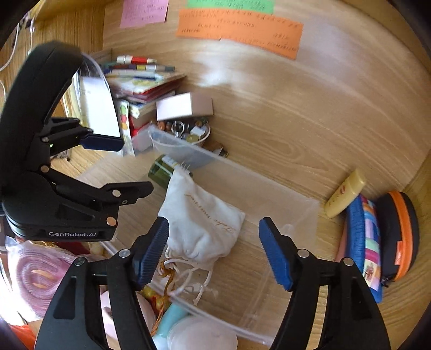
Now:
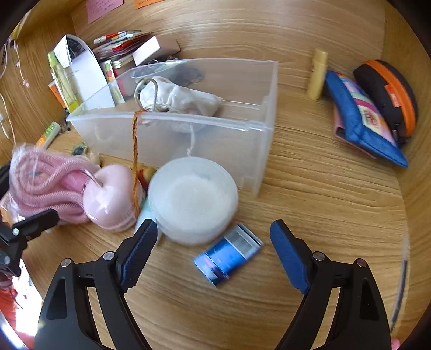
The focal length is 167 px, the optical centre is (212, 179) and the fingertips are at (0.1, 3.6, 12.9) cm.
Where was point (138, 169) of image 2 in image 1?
[151, 295]
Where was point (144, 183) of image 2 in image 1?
[156, 310]
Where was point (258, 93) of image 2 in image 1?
[283, 219]
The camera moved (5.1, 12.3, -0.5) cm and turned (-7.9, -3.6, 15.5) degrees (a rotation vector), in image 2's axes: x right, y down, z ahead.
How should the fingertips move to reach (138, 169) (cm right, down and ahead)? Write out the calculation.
In image 1: (151, 295)
Lens distortion: too large to triangulate
Depth ≈ 16.0 cm
Right of the camera ≈ -7.7 cm
Down from the camera ≈ -1.0 cm
Offset = (right, down, depth) − fingertips = (-7.7, -1.0, 16.0) − (0.1, 3.6, 12.9) = (-7.8, -4.6, 3.1) cm
Is that point where the fingertips would close? no
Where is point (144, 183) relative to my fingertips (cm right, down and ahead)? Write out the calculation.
In image 1: (156, 310)
Lens distortion: too large to triangulate
Depth ≈ 14.9 cm
Right of the camera ≈ -6.5 cm
Down from the camera ≈ 0.4 cm
Offset = (right, down, depth) − fingertips = (-6.5, 0.4, 14.9) − (0.1, 3.6, 12.9) = (-6.6, -3.2, 2.0) cm
Is that point where the fingertips would close? no
